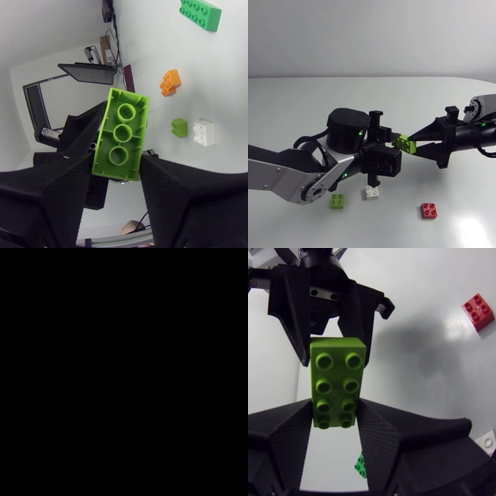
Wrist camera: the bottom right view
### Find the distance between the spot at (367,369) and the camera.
30.9 cm.

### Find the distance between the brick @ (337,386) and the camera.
9.6 cm.

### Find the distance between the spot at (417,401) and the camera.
20.8 cm.

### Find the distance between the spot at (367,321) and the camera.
13.0 cm.

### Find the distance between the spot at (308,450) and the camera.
42.2 cm.

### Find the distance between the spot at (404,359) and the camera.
24.3 cm.

